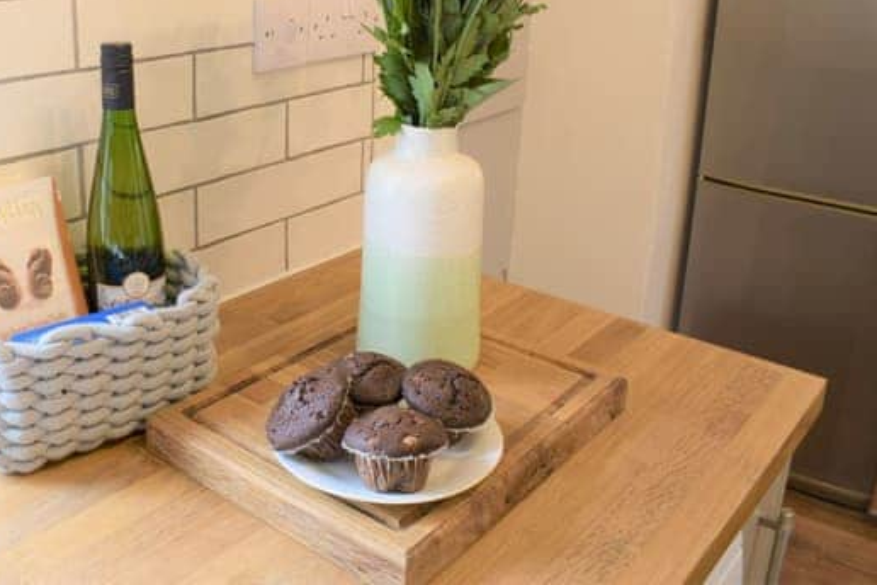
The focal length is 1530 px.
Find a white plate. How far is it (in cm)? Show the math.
Pixel: (441, 475)
Edges: (281, 465), (502, 456)
Size in pixels = √((502 − 281)² + (465 − 456)²) = 221 px
Real size ≈ 20.0 cm
Distance from the camera = focal length × real size / size in pixels = 1530 × 20.0 / 221 = 138.5 cm
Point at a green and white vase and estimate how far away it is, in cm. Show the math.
Pixel: (424, 250)
Edges: (420, 359), (425, 130)
Size in pixels = √((425 − 420)² + (359 − 130)²) = 229 px
Real size ≈ 23.4 cm
Distance from the camera = focal length × real size / size in pixels = 1530 × 23.4 / 229 = 156.3 cm
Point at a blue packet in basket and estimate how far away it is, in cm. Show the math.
Pixel: (79, 320)
Edges: (9, 339), (150, 305)
Size in pixels = √((150 − 9)² + (339 − 305)²) = 145 px
Real size ≈ 13.8 cm
Distance from the camera = focal length × real size / size in pixels = 1530 × 13.8 / 145 = 145.6 cm
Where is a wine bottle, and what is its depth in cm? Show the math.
Pixel: (123, 198)
Edges: (116, 45), (126, 300)
Size in pixels = √((126 − 116)² + (300 − 45)²) = 255 px
Real size ≈ 26.1 cm
Distance from the camera = focal length × real size / size in pixels = 1530 × 26.1 / 255 = 156.6 cm
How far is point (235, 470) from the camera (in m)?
1.41
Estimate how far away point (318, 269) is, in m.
1.94
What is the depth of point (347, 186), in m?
1.98
